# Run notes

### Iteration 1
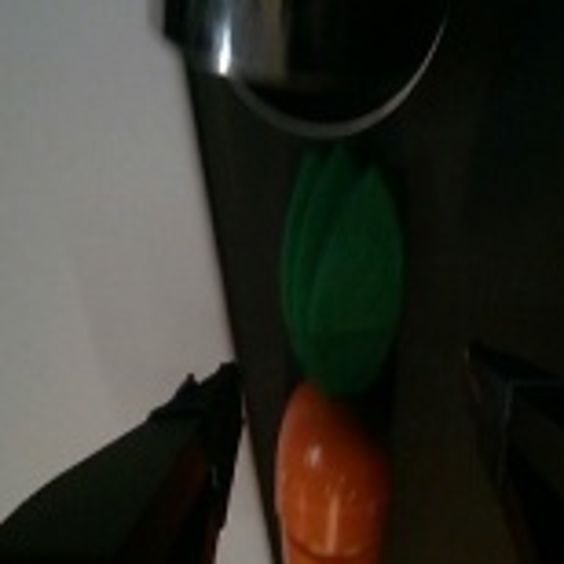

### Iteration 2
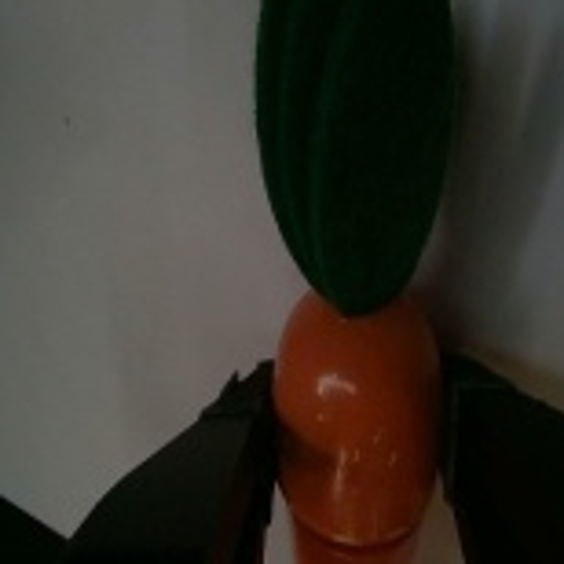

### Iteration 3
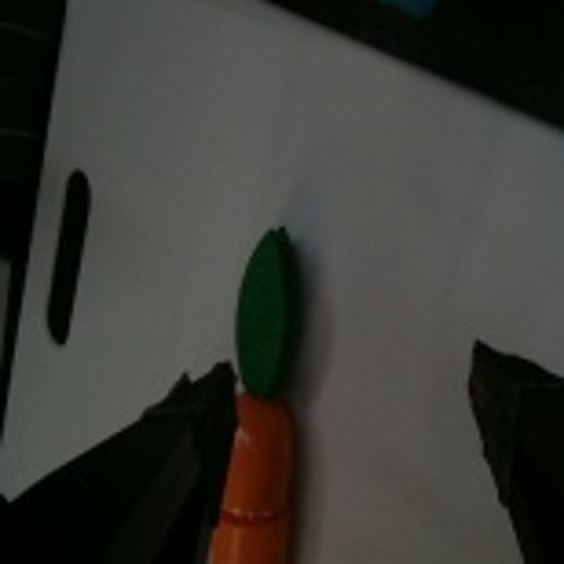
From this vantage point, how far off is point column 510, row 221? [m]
0.239 meters
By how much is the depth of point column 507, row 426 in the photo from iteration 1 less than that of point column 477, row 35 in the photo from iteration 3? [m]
0.137 meters
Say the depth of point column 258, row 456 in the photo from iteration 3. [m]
0.276 meters
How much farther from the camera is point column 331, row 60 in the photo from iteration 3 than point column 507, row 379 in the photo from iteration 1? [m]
0.175 meters
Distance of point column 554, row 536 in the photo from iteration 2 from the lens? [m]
0.075 meters
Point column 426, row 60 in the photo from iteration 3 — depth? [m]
0.267 meters
